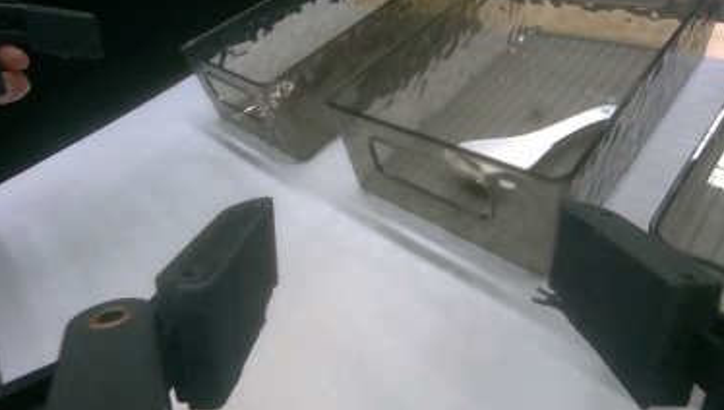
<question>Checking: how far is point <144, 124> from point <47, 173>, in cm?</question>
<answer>around 10.5 centimetres</answer>
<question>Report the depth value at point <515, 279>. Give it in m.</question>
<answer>around 0.229 metres</answer>
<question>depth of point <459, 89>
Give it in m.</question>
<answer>around 0.358 metres</answer>
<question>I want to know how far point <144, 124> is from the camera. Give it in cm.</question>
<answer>around 46.2 centimetres</answer>
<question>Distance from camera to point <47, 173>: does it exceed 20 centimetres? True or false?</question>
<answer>true</answer>
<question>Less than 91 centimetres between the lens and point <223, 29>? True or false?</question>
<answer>true</answer>
